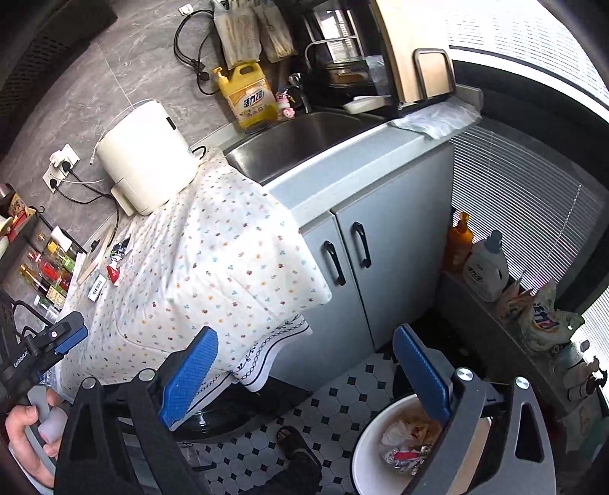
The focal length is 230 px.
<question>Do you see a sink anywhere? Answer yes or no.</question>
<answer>Yes</answer>
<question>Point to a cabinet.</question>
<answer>(381, 267)</answer>
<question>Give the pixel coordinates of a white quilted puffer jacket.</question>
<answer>This photo doesn't show any white quilted puffer jacket.</answer>
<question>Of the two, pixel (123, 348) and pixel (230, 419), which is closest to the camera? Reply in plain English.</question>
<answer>That would be pixel (123, 348).</answer>
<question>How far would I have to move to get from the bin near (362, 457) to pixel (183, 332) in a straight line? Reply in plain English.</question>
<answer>approx 36.0 centimeters</answer>
